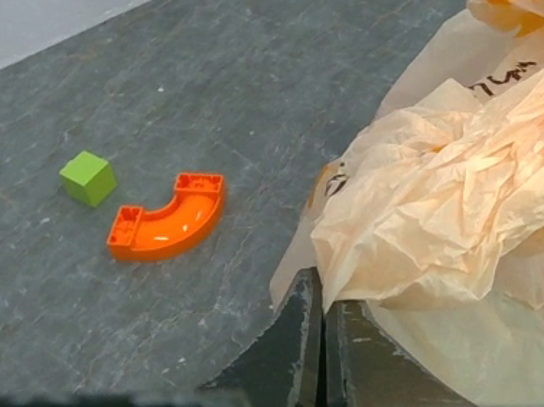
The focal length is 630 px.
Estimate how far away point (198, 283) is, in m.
0.40
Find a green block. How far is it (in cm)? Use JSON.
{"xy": [88, 176], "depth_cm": 42.5}
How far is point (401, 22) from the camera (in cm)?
57.2
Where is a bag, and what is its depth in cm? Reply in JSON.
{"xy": [525, 158], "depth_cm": 12.3}
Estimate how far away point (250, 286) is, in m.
0.39
